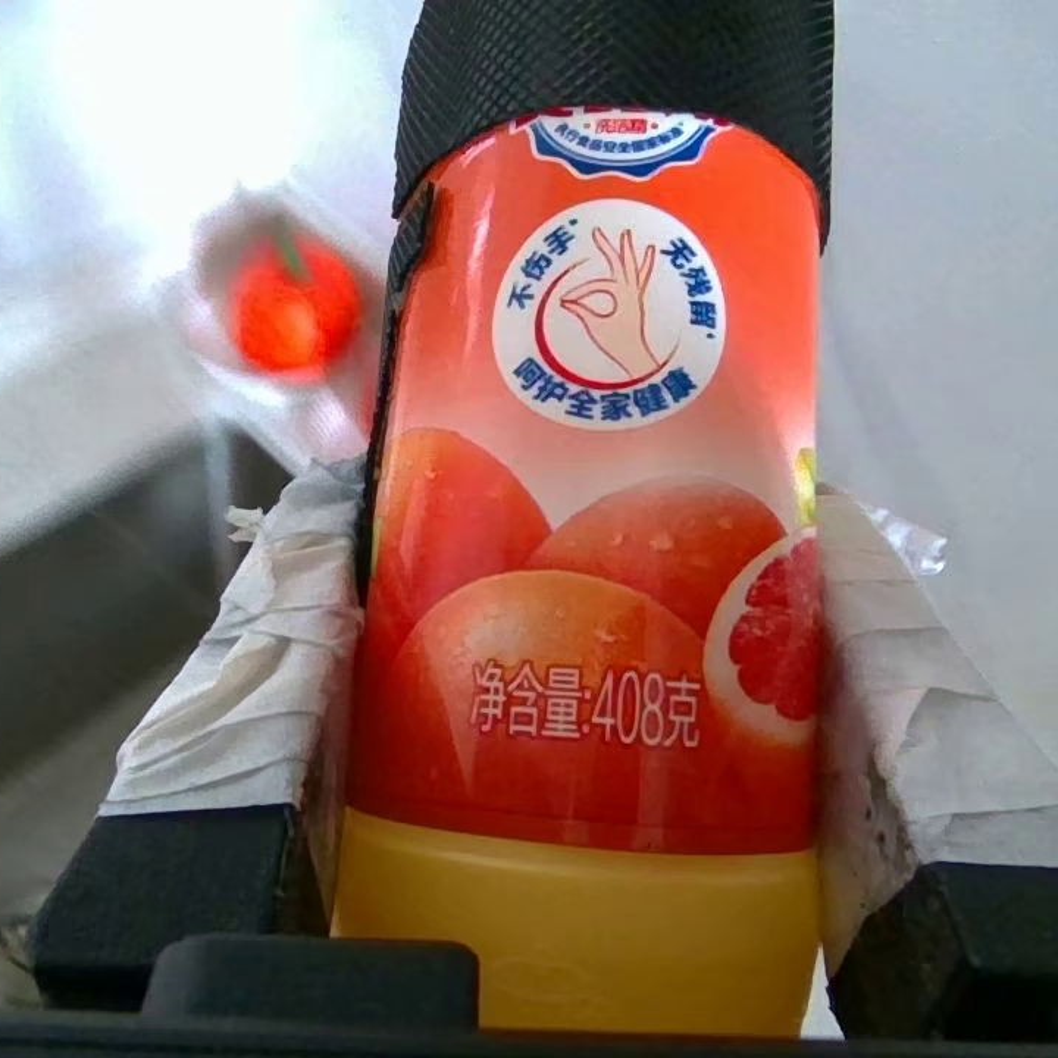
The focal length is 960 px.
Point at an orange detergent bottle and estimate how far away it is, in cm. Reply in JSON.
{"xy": [592, 656], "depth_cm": 9.7}
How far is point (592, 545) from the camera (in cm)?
9.9
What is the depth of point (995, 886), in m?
0.080
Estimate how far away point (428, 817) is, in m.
0.100
